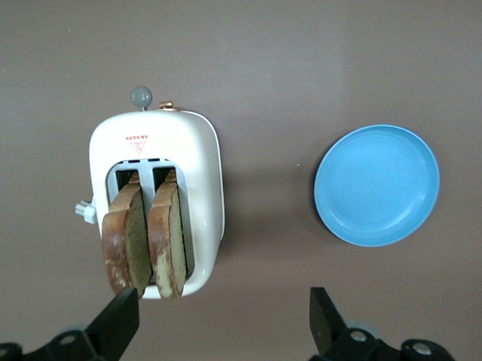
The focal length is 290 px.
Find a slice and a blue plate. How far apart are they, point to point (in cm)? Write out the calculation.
Slice: pixel (166, 244), depth ≈ 25.6 cm
Blue plate: pixel (377, 180), depth ≈ 47.6 cm
Offset across the image ≈ 29.3 cm
Depth offset = 47.6 − 25.6 = 22.0 cm
Distance = √(offset across the image² + depth offset²) = √(29.3² + 22.0²) = 36.6 cm
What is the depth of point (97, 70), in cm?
44.6
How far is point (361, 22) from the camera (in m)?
0.43
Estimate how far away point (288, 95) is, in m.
0.45
